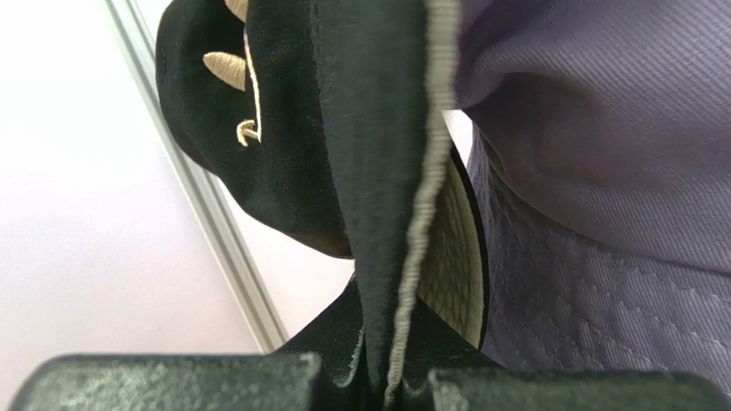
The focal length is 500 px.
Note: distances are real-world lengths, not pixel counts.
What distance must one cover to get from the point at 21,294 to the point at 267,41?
41.9cm

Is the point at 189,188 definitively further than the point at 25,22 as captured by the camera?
Yes

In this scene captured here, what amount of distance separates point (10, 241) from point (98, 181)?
0.378ft

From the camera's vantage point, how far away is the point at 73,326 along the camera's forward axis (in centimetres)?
46.0

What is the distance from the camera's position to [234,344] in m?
0.668

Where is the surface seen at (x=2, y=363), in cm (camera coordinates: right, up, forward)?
(-28.8, -12.5, 40.1)

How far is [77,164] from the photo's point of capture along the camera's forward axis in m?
0.503

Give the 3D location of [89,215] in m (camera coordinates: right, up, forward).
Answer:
(-0.275, -0.009, 0.503)

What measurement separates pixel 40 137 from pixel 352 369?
0.507m

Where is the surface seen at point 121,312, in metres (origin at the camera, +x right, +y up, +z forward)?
(-0.249, -0.109, 0.515)

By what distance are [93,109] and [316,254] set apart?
31.6cm

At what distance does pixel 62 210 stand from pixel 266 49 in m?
0.443

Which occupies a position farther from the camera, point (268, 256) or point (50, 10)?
point (268, 256)

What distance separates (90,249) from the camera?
0.495 meters

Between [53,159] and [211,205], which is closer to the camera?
[53,159]

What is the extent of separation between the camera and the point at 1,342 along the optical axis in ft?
1.322

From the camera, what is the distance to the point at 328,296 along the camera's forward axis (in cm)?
70.2

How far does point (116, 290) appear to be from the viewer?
0.514 m

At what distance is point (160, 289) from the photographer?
0.570 metres

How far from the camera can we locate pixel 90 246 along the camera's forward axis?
0.496 meters

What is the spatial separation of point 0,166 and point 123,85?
0.184 m

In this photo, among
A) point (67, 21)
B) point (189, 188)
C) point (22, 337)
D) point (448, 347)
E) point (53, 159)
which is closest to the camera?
point (448, 347)

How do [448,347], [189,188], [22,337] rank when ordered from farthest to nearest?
[189,188]
[22,337]
[448,347]
